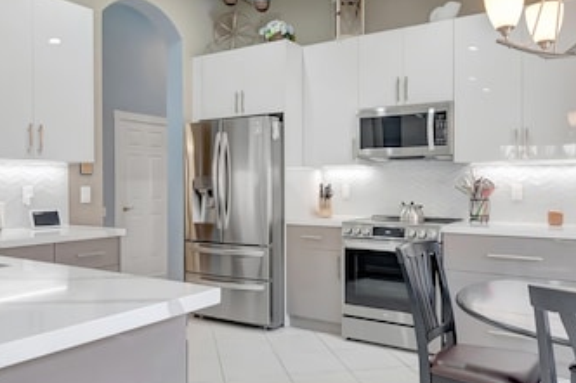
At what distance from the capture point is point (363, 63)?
4.38 metres

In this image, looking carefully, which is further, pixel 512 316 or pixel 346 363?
pixel 346 363

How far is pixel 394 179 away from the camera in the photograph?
4612mm

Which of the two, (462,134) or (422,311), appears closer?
(422,311)

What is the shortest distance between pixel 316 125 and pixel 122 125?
7.63 feet

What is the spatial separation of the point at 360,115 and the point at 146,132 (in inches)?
108

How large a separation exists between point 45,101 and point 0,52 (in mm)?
380

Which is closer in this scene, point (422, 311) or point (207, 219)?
point (422, 311)

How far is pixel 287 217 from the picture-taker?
4605mm

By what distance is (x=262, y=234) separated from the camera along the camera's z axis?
443 centimetres

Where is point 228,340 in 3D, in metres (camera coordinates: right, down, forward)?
(-0.47, 1.16, 4.19)

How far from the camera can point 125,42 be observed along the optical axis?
19.2ft

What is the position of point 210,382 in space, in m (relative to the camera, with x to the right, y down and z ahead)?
(-0.47, 1.16, 3.29)

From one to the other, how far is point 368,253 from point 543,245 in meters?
1.20

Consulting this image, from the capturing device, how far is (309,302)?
4.43 m

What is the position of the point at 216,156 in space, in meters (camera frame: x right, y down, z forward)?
(-0.62, -0.29, 4.60)

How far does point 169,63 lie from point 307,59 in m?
1.26

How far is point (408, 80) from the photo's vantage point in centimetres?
419

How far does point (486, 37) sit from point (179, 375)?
3.36 metres

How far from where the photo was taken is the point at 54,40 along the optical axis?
339cm

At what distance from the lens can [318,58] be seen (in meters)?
4.58

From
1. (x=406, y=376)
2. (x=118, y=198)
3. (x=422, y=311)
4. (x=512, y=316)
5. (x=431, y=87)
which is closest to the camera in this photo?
(x=512, y=316)

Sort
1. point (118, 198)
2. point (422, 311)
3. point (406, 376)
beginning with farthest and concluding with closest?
point (118, 198)
point (406, 376)
point (422, 311)
